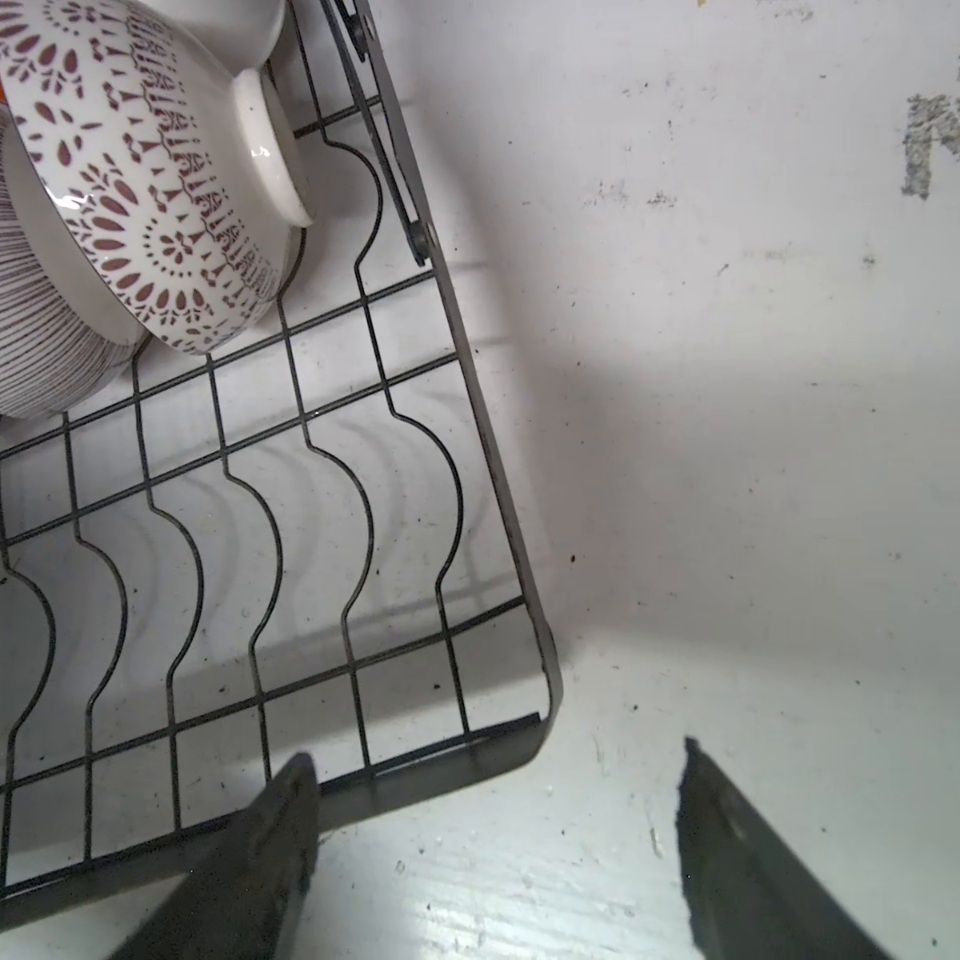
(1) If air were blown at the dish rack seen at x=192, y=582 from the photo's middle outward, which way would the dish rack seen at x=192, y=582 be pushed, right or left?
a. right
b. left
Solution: b.
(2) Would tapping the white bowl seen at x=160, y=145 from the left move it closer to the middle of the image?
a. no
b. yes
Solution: b.
